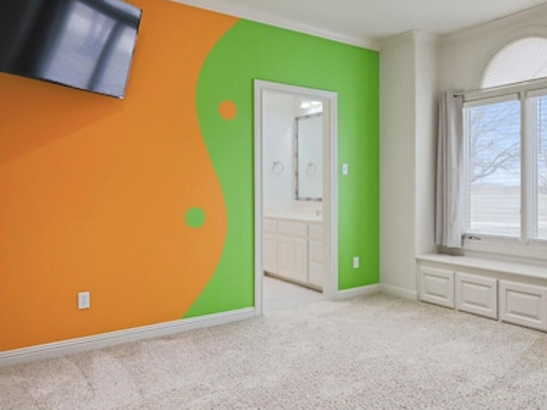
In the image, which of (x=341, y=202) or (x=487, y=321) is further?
(x=341, y=202)

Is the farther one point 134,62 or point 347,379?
point 134,62

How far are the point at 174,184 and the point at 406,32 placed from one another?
280 cm

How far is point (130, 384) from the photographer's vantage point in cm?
304

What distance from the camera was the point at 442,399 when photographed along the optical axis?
105 inches

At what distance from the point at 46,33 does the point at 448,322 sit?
12.0ft

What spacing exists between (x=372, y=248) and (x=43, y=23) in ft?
12.1

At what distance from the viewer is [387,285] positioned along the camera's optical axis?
518 centimetres

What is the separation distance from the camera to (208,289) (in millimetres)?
4159

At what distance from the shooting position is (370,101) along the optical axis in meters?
5.13

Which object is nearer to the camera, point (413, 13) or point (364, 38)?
point (413, 13)

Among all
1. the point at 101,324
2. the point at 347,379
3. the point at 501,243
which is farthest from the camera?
the point at 501,243

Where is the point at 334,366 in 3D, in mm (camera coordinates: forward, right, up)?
(3212, 418, -1077)

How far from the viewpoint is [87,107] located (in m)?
3.59

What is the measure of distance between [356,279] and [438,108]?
2.03 meters

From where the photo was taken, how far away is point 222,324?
4202 mm

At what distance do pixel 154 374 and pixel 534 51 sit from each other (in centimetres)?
413

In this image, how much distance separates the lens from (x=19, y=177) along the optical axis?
339cm

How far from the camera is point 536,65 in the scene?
4.14 m

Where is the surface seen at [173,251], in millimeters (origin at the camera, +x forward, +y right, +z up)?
(3981, -791, -368)

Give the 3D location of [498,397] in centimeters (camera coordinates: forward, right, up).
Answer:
(265, 129, -110)

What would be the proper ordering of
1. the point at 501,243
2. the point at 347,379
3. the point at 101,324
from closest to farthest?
the point at 347,379
the point at 101,324
the point at 501,243

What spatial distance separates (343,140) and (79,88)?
2.62m
